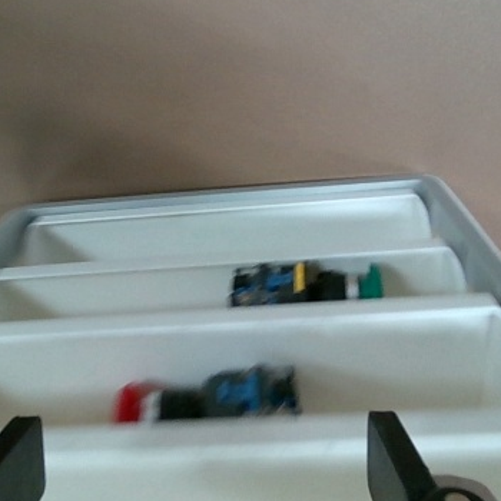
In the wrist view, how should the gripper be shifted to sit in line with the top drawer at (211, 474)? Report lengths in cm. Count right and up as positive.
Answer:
[+0.0, -1.7]
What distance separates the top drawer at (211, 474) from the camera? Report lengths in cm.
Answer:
17.0
